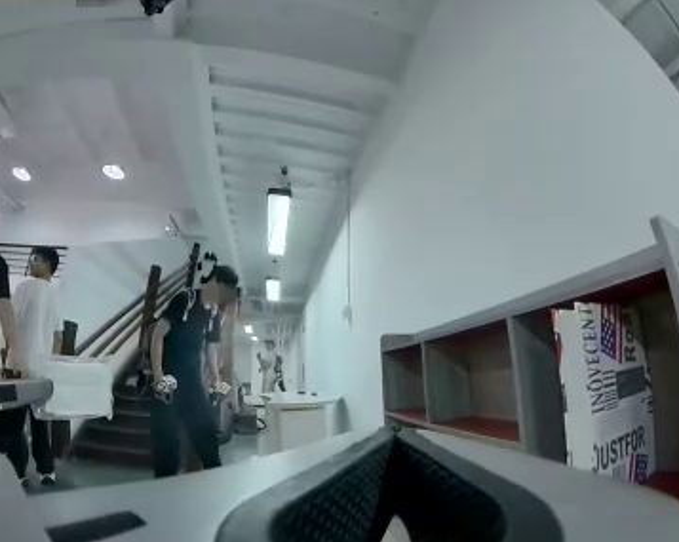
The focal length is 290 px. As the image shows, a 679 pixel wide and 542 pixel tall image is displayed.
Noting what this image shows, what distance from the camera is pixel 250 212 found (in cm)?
323.6

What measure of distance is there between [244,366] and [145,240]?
276.5 cm

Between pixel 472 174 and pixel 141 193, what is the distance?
17.333 ft

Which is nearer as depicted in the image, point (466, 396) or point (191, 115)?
point (466, 396)

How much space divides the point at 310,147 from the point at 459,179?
1.75m

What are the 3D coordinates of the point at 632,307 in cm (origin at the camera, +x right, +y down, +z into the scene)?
(41.5, 4.6, 28.0)

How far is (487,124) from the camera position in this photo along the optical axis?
700mm

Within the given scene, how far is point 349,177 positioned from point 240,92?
109.8 centimetres

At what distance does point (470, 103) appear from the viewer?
2.589 ft

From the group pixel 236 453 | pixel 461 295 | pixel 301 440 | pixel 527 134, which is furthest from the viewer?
pixel 236 453

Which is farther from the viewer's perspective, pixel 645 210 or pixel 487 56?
pixel 487 56

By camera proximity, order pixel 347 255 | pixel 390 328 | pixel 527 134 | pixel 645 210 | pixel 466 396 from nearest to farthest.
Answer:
1. pixel 645 210
2. pixel 527 134
3. pixel 466 396
4. pixel 390 328
5. pixel 347 255

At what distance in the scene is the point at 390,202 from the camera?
4.677ft

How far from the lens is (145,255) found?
15.607ft

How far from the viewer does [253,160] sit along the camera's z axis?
2475mm

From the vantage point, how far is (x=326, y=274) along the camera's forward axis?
10.357ft

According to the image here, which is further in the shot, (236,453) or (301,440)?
(236,453)

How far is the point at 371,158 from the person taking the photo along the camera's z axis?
6.104 ft

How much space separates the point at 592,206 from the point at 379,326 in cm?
115.8

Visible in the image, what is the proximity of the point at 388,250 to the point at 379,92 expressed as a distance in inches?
37.41

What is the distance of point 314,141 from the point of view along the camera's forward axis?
224.7 centimetres

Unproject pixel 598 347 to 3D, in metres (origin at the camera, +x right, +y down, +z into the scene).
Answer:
(0.299, 0.087, 0.244)

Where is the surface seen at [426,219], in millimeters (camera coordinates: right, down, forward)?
(320, -196, 1030)
